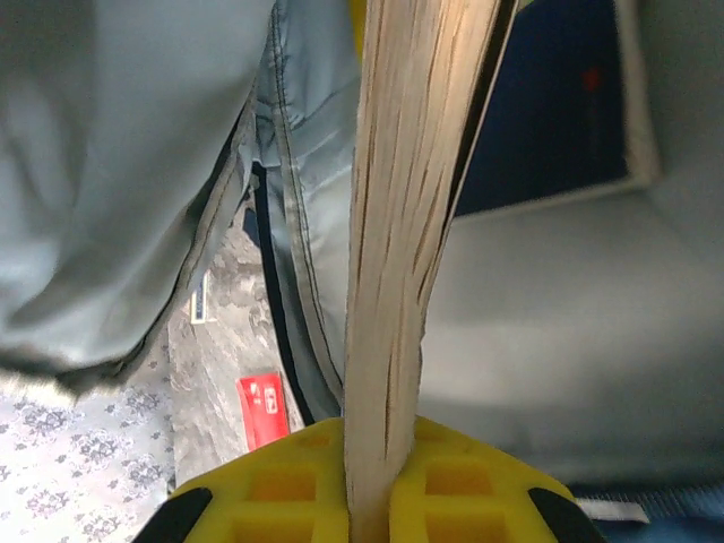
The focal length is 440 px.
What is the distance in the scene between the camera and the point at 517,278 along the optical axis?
21.7cm

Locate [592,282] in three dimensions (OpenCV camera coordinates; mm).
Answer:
(99, 4, 191)

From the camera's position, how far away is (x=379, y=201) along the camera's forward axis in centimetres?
5.7

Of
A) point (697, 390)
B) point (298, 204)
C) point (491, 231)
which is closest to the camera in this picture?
point (697, 390)

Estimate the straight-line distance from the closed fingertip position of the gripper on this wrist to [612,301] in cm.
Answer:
14.2

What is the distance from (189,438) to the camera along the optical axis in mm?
632

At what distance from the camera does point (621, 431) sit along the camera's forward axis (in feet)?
0.618

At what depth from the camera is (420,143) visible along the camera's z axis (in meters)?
0.057

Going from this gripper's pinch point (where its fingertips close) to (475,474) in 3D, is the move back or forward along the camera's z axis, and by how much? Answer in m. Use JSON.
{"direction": "back", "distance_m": 0.024}

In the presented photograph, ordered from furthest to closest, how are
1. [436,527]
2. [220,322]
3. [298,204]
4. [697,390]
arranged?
[220,322] → [298,204] → [697,390] → [436,527]

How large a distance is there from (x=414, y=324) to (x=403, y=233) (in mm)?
14

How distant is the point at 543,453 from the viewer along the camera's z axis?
0.701ft

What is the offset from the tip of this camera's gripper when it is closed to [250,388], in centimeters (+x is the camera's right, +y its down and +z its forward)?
(-11.8, 8.5, 36.3)

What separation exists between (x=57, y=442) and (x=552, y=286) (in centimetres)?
72.5

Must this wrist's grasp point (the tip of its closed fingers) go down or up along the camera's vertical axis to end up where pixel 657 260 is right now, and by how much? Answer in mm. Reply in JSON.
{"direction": "up", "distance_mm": 40}

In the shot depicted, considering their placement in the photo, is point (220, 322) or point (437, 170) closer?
point (437, 170)

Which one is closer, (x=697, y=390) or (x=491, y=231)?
(x=697, y=390)

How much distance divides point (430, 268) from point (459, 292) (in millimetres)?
188

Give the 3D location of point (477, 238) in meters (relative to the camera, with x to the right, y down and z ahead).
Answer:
(0.060, -0.018, 0.232)

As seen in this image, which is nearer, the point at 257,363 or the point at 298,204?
the point at 298,204

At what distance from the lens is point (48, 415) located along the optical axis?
2.064 ft

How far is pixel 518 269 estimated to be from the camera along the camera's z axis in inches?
8.51

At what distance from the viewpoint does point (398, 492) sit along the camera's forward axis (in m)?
0.063

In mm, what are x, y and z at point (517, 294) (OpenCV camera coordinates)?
(76, 11, 219)

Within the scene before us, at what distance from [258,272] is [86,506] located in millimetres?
507

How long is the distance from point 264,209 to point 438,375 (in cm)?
17.0

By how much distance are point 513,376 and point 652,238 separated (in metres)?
0.096
